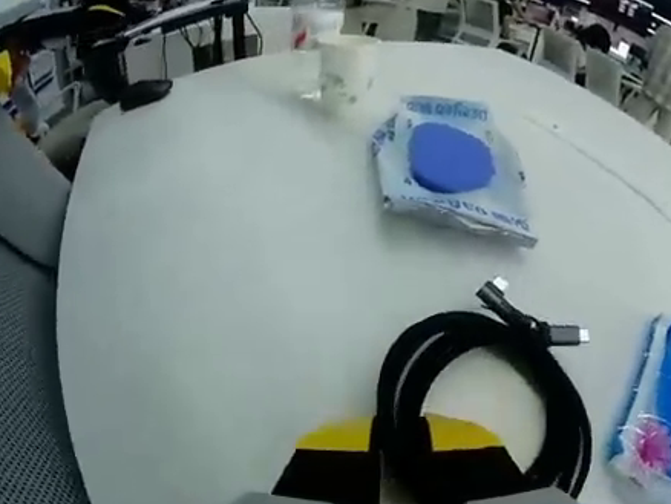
Is it the case that the white round table at column 210, row 301 is closer to the camera than the blue disc at column 448, row 161? (yes/no)
=> yes
depth check: point column 147, row 426 vs the paper cup at column 343, row 66, which is farther
Tell me briefly.
=> The paper cup at column 343, row 66 is more distant.
How far is the paper cup at column 343, row 66 away from the white round table at column 210, row 301 (inches)? Tell me briefly.
=> Roughly 10 in.
How far back from the lens is point column 593, row 435 (inches)? Tell me briefly.
=> Close to 4 in.
How much more distant than point column 490, row 290 is point column 593, row 54 (inches)? Tell me briefly.
=> Point column 593, row 54 is 44 in farther back.
I want to know how far point column 374, row 449 is from the camera. (Unit: inches) Tell me briefly.
=> Around 3 in.
I'd like the distance from the camera to point column 599, row 176. (Unit: inches) Tell me briefly.
=> Around 11 in.
